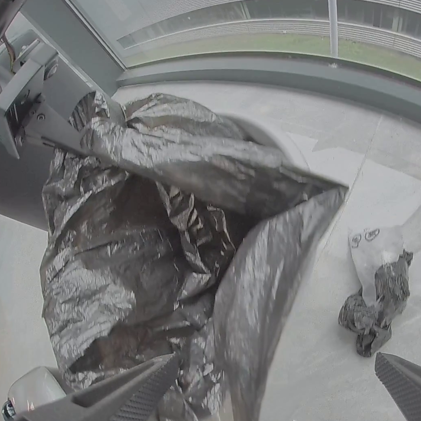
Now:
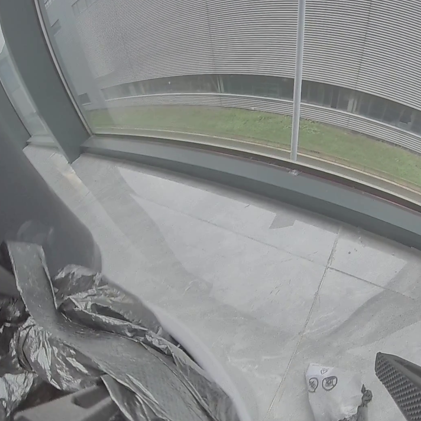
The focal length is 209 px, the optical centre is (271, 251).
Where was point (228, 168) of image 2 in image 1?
[267, 67]
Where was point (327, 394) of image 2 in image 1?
[370, 244]
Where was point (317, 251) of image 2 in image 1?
[359, 134]
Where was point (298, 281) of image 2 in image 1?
[341, 158]
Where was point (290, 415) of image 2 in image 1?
[333, 276]
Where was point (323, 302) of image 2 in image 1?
[366, 176]
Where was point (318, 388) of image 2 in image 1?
[361, 242]
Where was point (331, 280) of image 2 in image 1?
[373, 158]
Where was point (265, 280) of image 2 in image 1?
[310, 158]
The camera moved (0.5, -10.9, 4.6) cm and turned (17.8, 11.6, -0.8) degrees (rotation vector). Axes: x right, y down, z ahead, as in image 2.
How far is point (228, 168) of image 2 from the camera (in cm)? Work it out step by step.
Match in image 1: (267, 67)
Lens distortion: too large to triangulate
Estimated depth ≈ 47.7 cm
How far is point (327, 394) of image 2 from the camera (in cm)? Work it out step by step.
Match in image 1: (370, 244)
Lens distortion: too large to triangulate
Estimated depth ≈ 23.9 cm
